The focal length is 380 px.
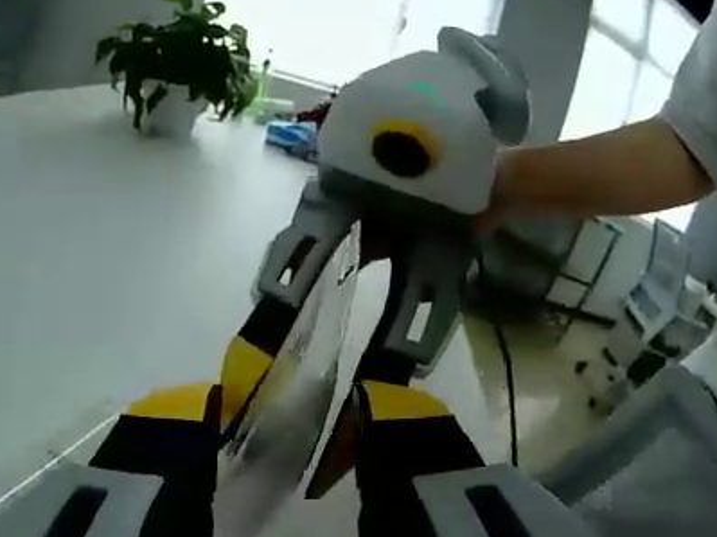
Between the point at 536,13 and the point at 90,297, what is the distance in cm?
260.2

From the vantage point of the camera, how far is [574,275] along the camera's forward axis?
2605 mm

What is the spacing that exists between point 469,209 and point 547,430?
187.7cm

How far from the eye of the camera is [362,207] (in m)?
0.175

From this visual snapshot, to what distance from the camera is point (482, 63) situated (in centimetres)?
13.4

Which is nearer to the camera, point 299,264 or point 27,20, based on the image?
point 299,264

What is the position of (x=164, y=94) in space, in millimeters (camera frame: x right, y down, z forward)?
(-393, -356, 649)

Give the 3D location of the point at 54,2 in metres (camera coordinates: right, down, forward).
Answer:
(-2.062, -1.827, 1.514)

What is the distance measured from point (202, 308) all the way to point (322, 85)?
6.746ft

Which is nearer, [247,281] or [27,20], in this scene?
[247,281]

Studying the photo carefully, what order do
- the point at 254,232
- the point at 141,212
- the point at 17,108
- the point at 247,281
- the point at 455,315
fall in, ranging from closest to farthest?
the point at 455,315
the point at 247,281
the point at 141,212
the point at 254,232
the point at 17,108

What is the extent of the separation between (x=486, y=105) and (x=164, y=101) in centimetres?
75.2

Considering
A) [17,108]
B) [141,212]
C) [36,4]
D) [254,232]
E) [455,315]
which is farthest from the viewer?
[36,4]

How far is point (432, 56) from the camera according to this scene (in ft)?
0.456

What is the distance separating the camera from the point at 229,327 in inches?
12.65

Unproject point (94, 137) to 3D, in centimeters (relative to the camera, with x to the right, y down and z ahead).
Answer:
(-52.1, -25.2, 59.0)

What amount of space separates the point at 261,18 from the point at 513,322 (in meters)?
2.515

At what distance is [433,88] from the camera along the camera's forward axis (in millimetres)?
127

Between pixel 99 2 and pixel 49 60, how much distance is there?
596mm

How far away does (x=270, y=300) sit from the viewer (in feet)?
0.512

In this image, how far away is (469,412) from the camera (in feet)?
1.092

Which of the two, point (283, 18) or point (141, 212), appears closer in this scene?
point (141, 212)

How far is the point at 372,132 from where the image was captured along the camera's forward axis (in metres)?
0.131
